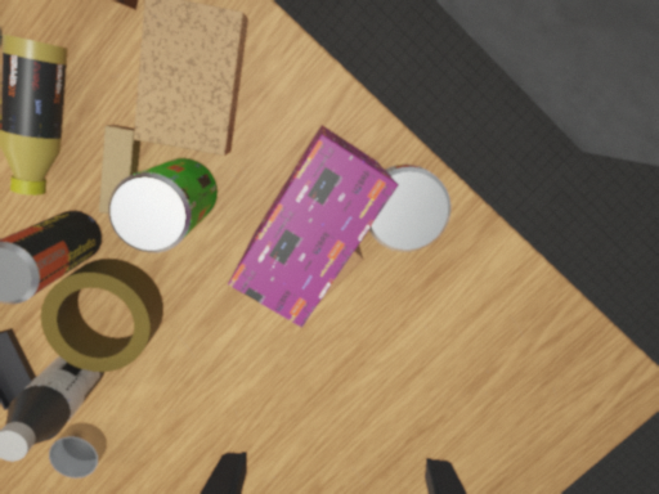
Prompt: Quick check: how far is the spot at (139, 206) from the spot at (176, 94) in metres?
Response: 0.121

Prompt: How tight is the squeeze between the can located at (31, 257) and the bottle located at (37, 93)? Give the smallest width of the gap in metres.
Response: 0.022

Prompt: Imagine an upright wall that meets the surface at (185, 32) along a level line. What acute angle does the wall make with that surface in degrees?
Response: 90

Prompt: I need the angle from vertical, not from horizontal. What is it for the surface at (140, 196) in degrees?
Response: 90

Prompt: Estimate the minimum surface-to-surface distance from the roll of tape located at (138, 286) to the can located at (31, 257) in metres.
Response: 0.004

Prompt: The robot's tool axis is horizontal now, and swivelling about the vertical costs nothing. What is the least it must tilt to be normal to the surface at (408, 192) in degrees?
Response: 90

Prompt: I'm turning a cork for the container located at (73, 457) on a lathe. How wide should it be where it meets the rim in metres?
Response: 0.051

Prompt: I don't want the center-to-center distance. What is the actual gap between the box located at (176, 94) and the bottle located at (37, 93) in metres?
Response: 0.071

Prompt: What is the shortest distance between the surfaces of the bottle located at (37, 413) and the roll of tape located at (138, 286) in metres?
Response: 0.006

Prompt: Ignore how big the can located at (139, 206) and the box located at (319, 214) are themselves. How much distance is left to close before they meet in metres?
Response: 0.048

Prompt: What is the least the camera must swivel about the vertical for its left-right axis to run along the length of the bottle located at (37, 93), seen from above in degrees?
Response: 78

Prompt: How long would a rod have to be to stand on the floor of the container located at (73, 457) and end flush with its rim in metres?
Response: 0.026

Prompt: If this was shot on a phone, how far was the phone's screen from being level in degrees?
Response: 16

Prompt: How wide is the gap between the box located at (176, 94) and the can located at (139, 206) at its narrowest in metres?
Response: 0.013

